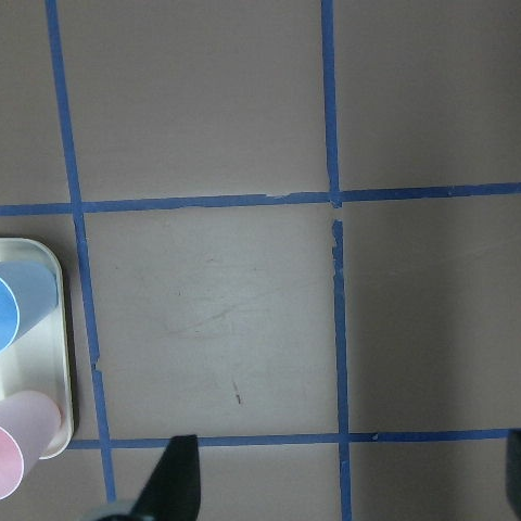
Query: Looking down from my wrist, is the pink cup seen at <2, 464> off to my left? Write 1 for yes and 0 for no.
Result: 1
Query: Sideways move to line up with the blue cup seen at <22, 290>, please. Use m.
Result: 0.25 m to the left
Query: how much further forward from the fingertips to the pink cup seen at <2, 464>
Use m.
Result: ~0.29 m
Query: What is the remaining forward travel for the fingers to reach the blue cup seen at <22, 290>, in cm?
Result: ~25 cm
